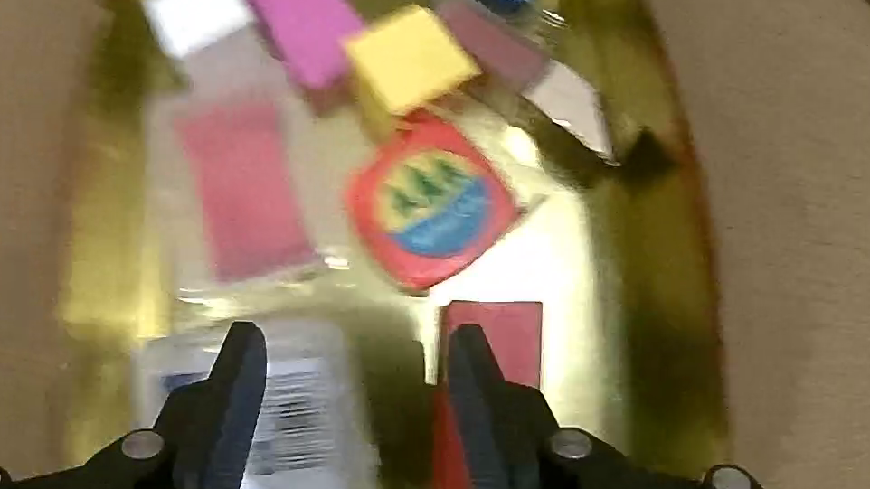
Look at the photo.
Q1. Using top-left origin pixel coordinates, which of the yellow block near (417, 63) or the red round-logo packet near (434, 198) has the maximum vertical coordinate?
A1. The red round-logo packet

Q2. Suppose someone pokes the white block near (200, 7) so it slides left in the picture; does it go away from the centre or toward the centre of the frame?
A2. Away from the centre

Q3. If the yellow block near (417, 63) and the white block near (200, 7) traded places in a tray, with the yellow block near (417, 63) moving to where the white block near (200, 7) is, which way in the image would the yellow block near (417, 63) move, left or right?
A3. Left

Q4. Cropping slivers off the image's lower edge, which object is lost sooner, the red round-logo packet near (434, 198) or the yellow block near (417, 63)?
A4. The red round-logo packet

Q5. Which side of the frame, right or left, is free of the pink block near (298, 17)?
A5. Right

